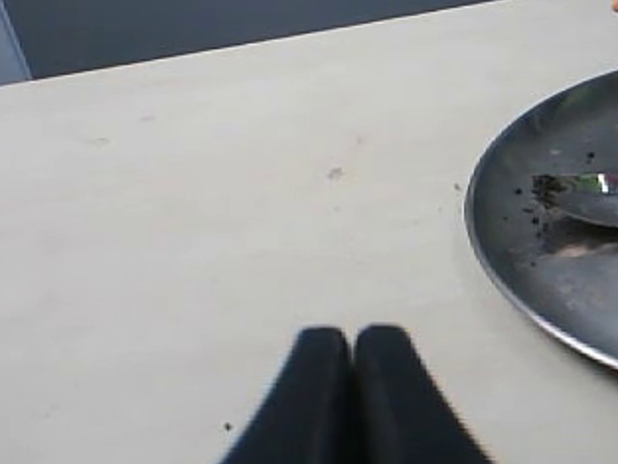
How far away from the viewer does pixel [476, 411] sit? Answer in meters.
~0.38m
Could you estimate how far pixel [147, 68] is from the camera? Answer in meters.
~0.72m
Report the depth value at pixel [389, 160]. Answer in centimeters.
~54cm
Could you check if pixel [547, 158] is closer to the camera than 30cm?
no
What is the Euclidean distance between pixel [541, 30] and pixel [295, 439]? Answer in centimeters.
~61cm
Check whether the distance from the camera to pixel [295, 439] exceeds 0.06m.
yes
